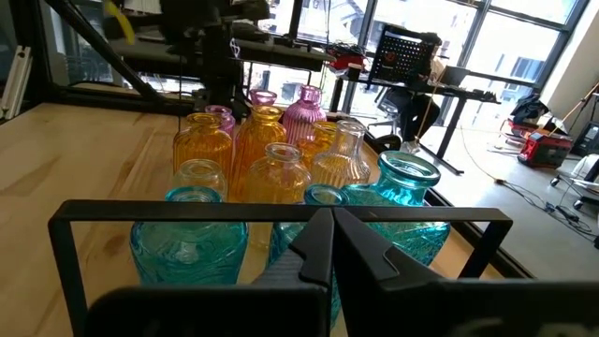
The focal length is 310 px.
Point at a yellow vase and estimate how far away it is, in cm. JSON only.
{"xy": [200, 143], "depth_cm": 31.2}
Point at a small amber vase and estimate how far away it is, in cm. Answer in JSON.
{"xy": [260, 132], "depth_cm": 34.4}
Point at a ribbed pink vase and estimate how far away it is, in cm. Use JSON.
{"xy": [304, 112], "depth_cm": 41.7}
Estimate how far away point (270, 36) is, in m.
1.176
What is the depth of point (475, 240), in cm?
45.1
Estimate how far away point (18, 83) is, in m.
0.562
